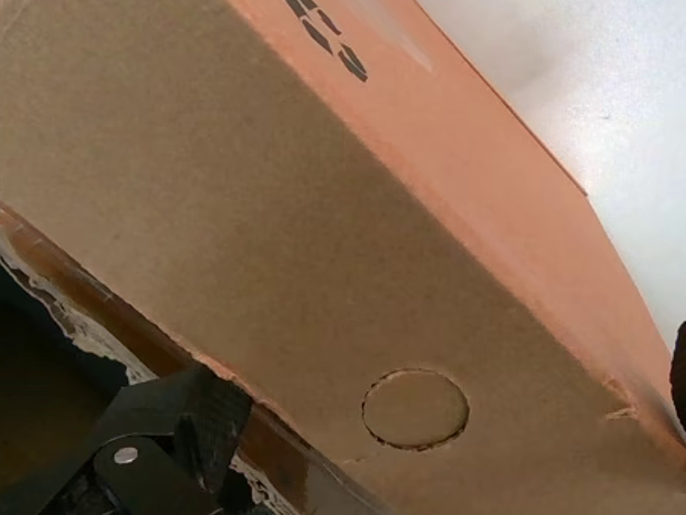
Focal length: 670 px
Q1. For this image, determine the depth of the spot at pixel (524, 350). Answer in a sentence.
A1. The distance between the lens and the spot at pixel (524, 350) is 12cm.

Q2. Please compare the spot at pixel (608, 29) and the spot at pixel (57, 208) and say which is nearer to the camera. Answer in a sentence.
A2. The nearer to the camera, of the spot at pixel (608, 29) and the spot at pixel (57, 208), is the spot at pixel (57, 208).

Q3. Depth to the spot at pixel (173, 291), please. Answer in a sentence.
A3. The z-distance from the camera to the spot at pixel (173, 291) is 13cm.

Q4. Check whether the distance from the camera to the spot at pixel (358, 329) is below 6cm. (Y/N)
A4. N

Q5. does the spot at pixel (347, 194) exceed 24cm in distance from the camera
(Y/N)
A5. N

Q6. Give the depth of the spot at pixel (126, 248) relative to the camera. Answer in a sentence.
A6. The camera's distance to the spot at pixel (126, 248) comes out to 12cm.

